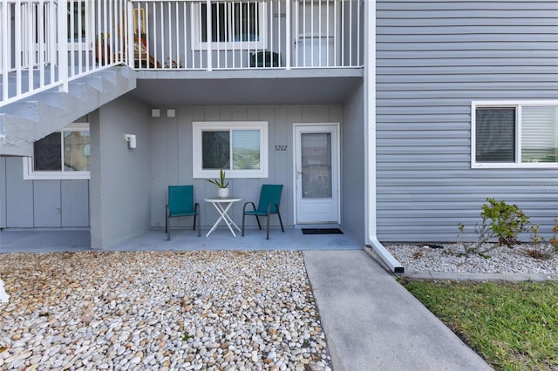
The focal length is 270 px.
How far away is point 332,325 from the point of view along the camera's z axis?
2.02 m

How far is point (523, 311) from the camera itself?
2209 millimetres

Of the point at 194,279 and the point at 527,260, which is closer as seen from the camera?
the point at 194,279

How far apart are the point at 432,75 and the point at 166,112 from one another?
14.8 ft

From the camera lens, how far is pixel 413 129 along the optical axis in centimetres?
383

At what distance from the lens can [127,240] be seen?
4.23 metres

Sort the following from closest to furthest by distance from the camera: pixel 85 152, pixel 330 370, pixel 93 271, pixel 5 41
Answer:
pixel 330 370 → pixel 5 41 → pixel 93 271 → pixel 85 152

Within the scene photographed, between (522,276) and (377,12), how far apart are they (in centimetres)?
374

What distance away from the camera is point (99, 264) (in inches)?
127

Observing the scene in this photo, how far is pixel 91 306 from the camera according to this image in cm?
228

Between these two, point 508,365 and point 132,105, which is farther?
point 132,105

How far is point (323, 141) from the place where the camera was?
5180mm

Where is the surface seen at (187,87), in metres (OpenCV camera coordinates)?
(-1.40, -1.51, 4.08)

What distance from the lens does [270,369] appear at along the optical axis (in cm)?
157

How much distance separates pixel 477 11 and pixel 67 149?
6.94m

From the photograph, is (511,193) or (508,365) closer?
(508,365)

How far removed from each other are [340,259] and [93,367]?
2.64 meters

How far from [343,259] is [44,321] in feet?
9.75

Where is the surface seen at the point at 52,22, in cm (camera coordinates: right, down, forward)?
(-232, -168, 273)

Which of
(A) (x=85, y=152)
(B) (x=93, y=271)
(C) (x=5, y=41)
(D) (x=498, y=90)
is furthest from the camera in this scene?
(A) (x=85, y=152)

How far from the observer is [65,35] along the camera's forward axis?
2809mm

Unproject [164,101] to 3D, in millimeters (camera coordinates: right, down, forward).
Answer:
(-2052, -1506, 4754)

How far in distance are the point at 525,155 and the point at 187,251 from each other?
197 inches
